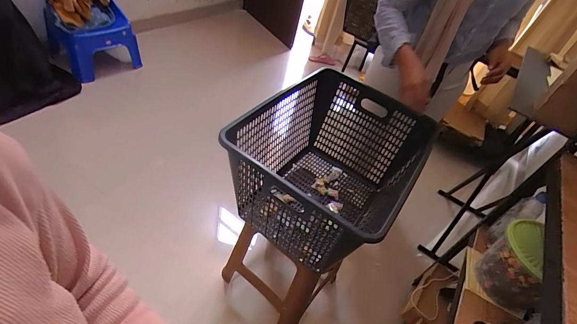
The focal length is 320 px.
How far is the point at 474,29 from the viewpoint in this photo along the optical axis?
3.298 ft

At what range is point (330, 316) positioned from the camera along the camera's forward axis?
1833 millimetres

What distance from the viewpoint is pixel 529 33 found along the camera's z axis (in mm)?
2195

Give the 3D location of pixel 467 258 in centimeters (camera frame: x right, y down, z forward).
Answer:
(61.0, 33.1, 109.6)

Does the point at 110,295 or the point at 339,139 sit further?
the point at 339,139

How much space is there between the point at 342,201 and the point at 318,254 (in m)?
0.34

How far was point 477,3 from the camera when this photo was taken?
2.952ft

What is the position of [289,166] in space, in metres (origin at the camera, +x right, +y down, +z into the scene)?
(0.004, 0.018, 1.191)

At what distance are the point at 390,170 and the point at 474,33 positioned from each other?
20.09 inches

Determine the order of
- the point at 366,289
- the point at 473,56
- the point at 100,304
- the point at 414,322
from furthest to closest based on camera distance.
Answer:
the point at 366,289 > the point at 414,322 > the point at 473,56 > the point at 100,304

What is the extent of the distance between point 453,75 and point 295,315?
1.08 metres

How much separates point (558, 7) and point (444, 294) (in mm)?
2009

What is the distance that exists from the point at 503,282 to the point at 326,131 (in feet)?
2.39

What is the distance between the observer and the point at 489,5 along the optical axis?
0.93m

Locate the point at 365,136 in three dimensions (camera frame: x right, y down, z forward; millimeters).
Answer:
(278, -93, 1158)

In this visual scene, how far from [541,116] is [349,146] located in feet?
1.99

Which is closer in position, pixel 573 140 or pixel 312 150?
pixel 573 140

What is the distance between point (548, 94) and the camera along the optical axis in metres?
0.95

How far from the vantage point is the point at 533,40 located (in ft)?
7.21

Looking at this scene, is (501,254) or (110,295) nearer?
(110,295)

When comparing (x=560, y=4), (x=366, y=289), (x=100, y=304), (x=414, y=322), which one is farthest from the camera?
(x=560, y=4)

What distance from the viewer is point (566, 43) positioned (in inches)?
83.00

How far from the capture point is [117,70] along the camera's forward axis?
2.23 meters
